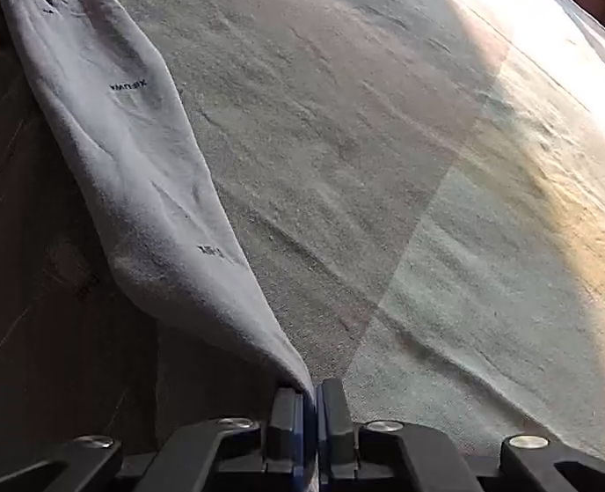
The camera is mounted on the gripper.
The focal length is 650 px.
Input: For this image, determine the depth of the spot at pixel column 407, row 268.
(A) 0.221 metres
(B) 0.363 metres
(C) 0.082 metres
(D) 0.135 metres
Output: (B)
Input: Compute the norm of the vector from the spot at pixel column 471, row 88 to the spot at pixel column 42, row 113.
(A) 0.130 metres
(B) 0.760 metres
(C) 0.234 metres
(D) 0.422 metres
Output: (D)
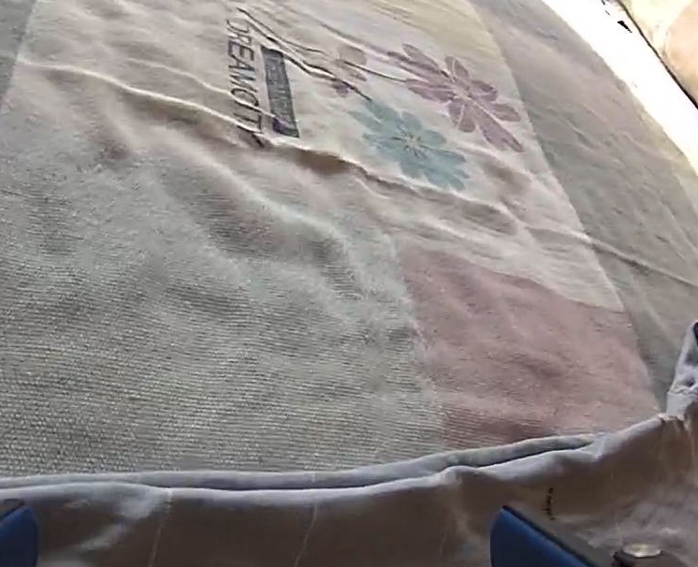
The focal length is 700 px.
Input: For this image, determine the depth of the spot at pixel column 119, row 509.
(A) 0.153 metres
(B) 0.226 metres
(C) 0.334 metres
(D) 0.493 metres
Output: (A)
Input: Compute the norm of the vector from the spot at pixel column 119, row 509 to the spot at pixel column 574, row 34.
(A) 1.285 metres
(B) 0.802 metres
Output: (B)
